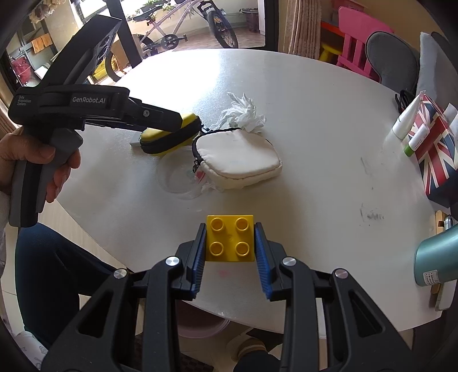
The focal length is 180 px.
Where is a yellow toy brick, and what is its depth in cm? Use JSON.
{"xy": [230, 242], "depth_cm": 10.8}
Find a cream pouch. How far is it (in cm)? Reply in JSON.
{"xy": [238, 156], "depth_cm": 16.4}
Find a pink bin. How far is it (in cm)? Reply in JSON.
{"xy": [200, 323], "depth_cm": 37.8}
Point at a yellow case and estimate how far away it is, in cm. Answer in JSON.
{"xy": [169, 137], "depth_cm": 16.8}
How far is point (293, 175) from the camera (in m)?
0.185
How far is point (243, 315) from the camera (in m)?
0.126
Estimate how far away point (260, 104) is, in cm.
24.8
